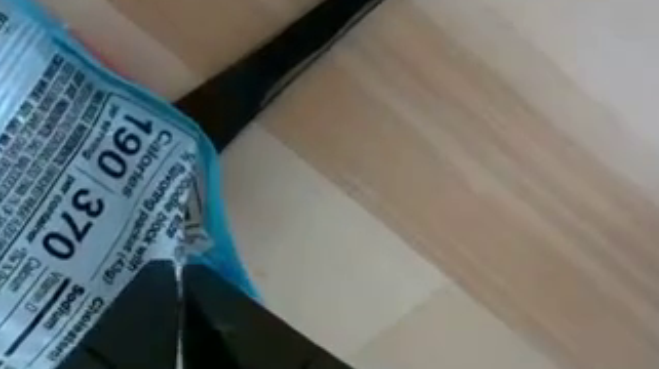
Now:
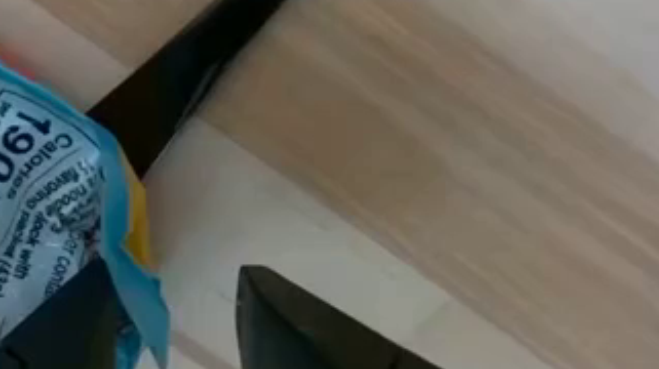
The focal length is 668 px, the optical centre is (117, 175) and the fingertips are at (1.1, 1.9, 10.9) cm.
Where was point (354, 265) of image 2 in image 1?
[373, 252]
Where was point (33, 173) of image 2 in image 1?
[146, 173]
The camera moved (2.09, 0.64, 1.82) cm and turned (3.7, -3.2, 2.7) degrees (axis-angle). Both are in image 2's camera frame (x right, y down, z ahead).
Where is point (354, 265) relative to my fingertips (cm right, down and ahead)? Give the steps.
Same point in image 1: (373, 252)
Lens distortion: small
With the camera's turn undone = (373, 252) rotated by (-3.7, 3.2, -2.7) degrees = (424, 285)
Parallax in x = 424 - 354 = 70 px
Pixels from centre = 424 - 117 = 307 px
Depth = (focal length * move right - pixels from centre * move ahead) / parallax = (668 * 2.09 - 307 * 1.82) / 70 = (1396.12 - 558.74) / 70 = 837.38 / 70 = 12.0 cm
Right of the camera = (x - centre x) * depth / focal length = (354 - 117) * 12.0 / 668 = 4.3 cm
Down from the camera = (y - centre y) * depth / focal length = (265 - 175) * 12.0 / 668 = 1.6 cm
Offset = (right, down, depth) - fingertips = (4.3, 1.6, 12.0) - (1.1, 1.9, 10.9) = (3.2, -0.3, 1.1) cm
Between the fingers? maybe
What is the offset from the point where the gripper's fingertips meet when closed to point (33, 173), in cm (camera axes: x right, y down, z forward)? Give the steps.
Same point in image 1: (146, 173)
Lens distortion: small
With the camera's turn undone = (146, 173) rotated by (-3.7, 3.2, -2.7) degrees = (184, 214)
Parallax in x = 184 - 33 = 151 px
Pixels from centre = 184 - 117 = 67 px
Depth = (focal length * move right - pixels from centre * move ahead) / parallax = (668 * 2.09 - 67 * 1.82) / 151 = (1396.12 - 121.94) / 151 = 1274.18 / 151 = 8.4 cm
Right of the camera = (x - centre x) * depth / focal length = (33 - 117) * 8.4 / 668 = -1.1 cm
Down from the camera = (y - centre y) * depth / focal length = (173 - 175) * 8.4 / 668 = 0.0 cm
Offset = (right, down, depth) - fingertips = (-1.1, 0.0, 8.4) - (1.1, 1.9, 10.9) = (-2.2, -1.9, -2.5) cm
Between the fingers? no
